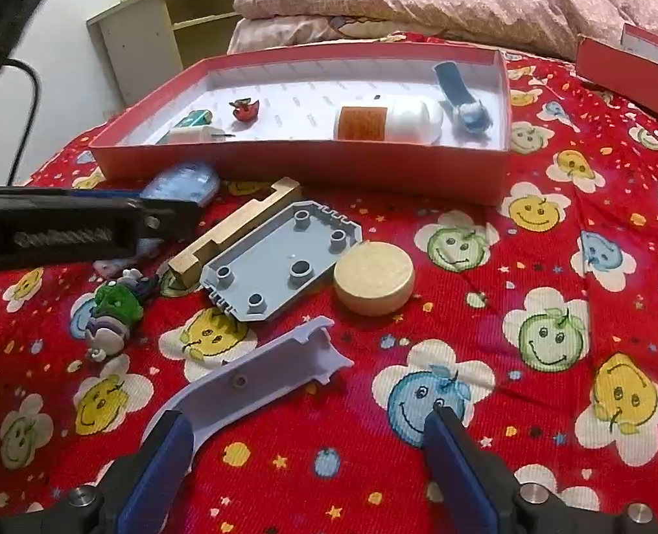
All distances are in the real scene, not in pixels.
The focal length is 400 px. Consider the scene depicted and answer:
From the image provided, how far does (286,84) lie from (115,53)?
1423mm

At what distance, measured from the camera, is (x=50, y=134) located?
1165 millimetres

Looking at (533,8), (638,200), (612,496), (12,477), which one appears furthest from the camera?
(533,8)

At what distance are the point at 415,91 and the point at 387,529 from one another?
0.959 feet

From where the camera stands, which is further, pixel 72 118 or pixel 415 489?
pixel 72 118

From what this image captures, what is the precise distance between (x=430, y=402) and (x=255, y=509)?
0.066 m

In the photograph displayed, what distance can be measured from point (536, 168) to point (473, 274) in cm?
9.8

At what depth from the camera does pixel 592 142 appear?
0.727 ft

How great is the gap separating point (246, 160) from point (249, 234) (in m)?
0.055

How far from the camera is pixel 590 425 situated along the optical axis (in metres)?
0.100

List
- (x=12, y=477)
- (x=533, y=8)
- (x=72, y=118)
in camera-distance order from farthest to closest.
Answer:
(x=72, y=118) → (x=533, y=8) → (x=12, y=477)

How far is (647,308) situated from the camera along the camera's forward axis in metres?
0.125

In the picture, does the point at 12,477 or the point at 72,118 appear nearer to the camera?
the point at 12,477

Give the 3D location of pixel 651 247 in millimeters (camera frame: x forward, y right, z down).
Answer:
(148, 157, -15)

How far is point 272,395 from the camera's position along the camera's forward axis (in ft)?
0.428

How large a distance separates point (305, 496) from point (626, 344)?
0.412 feet

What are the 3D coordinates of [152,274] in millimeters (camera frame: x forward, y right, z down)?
(187, -88, 2)

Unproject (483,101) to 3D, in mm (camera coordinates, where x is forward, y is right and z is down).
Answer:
(266, 115, -126)

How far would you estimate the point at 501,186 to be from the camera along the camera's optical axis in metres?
0.175

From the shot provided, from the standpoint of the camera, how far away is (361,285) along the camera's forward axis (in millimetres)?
148

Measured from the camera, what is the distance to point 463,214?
0.184m

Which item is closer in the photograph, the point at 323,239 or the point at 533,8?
the point at 323,239

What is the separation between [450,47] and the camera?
11.03 inches
